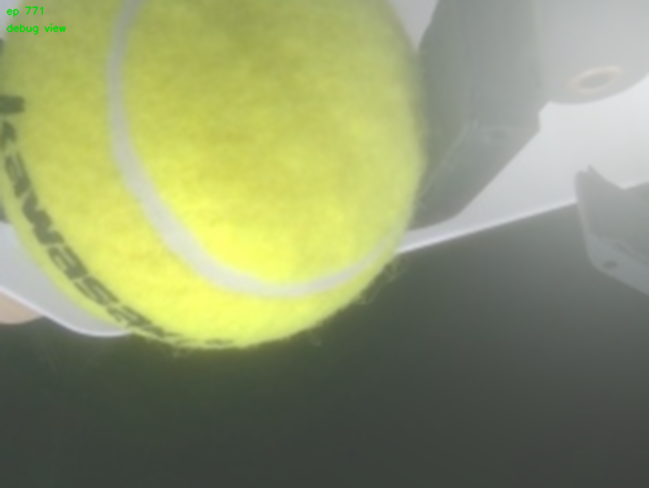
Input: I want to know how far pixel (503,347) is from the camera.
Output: 90.9 cm.
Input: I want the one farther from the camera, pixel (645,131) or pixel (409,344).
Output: I'd go with pixel (409,344).
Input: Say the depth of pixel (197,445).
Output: The camera is 101.4 cm from pixel (197,445).
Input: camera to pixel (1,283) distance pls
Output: Looks like 21.2 cm.
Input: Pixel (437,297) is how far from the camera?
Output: The depth is 99.5 cm.
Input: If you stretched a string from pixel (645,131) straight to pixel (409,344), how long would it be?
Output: 78.2 cm
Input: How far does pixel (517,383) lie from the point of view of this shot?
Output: Its depth is about 87.2 cm.
